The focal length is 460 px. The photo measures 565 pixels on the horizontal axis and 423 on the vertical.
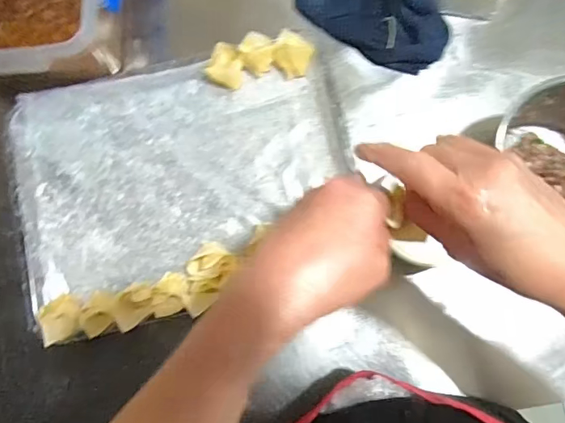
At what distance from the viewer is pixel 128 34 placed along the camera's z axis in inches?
23.28

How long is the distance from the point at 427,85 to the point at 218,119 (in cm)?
24.5

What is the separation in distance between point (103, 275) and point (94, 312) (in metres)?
0.043

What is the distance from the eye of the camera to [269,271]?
25.6 centimetres

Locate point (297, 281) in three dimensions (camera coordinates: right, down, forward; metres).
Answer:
(0.008, 0.038, 0.251)

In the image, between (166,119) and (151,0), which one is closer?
(166,119)

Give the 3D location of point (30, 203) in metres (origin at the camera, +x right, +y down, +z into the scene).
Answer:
(-0.288, -0.010, 0.531)

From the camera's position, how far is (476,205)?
243mm

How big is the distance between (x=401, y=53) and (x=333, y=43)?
0.077 metres

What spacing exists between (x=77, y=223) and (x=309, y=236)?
0.372 m

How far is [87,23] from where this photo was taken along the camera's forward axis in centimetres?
46.5

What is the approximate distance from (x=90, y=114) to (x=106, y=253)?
16.5 cm

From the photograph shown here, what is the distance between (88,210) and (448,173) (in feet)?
1.400

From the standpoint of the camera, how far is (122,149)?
54.1 centimetres

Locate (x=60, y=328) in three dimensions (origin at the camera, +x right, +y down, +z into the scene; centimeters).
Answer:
(-23.9, 12.6, 49.9)

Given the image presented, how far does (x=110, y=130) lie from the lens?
1.791ft

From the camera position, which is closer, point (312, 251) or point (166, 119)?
point (312, 251)

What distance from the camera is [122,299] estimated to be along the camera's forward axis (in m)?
0.494

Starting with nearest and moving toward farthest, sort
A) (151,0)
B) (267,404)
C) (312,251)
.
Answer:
(312,251) → (267,404) → (151,0)

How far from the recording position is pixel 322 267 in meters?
0.254

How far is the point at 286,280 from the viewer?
0.825 ft

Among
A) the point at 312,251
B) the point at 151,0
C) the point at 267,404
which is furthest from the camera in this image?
the point at 151,0

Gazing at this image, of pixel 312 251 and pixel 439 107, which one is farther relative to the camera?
pixel 439 107
